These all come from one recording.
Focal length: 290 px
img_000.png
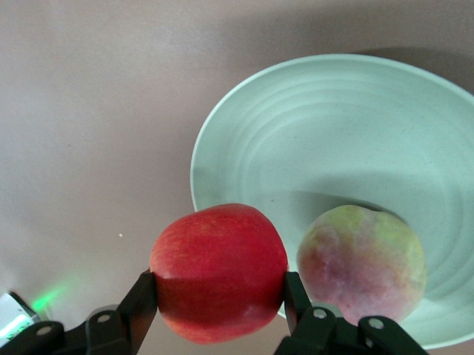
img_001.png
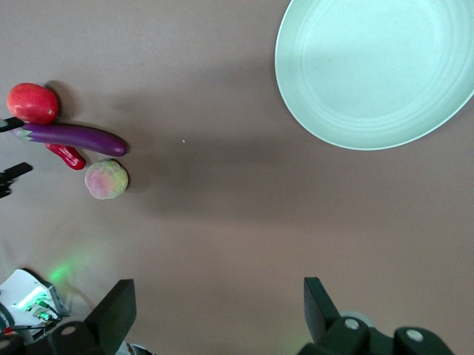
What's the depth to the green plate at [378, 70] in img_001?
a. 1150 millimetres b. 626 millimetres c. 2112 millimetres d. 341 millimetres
d.
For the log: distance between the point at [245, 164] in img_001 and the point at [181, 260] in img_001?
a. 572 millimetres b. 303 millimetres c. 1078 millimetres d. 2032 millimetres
b.
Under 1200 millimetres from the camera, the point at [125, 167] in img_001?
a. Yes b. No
a.
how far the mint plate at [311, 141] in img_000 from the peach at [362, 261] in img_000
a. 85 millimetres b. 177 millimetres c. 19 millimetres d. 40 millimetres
a.
